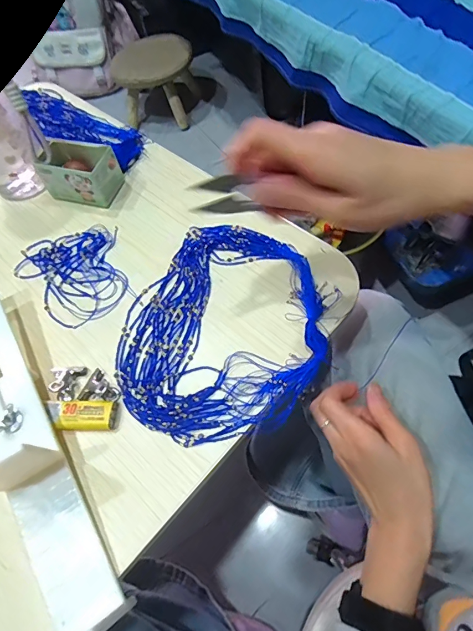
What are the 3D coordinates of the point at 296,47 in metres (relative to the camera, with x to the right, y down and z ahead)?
(0.104, -0.469, 0.701)

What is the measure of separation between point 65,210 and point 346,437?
38.2 cm

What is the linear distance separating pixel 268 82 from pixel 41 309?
0.888 m

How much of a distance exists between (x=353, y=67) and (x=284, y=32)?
173 millimetres

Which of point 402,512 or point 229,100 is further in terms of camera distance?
point 229,100

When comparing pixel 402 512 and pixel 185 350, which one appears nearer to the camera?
pixel 402 512

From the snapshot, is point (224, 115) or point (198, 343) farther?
point (224, 115)

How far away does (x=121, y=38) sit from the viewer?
1.319 m

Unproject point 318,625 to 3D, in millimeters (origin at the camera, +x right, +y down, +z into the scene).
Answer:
(104, 392, 506)

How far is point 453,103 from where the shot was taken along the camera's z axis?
1.772ft

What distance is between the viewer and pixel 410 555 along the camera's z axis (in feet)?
0.966

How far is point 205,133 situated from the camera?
47.95 inches

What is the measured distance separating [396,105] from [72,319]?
0.545 metres

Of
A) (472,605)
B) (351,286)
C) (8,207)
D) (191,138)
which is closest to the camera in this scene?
(472,605)

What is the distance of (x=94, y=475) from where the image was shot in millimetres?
311

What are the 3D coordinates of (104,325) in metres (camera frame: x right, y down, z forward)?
(-0.124, 0.010, 0.376)

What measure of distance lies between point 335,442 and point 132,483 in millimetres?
169

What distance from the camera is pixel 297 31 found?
0.682 meters

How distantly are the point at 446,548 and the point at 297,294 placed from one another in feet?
0.937

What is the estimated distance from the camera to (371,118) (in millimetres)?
637

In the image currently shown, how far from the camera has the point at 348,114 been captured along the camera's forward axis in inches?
26.24

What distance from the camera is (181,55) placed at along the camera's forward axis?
1.110 meters

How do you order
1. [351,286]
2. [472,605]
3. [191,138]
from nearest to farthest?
1. [472,605]
2. [351,286]
3. [191,138]
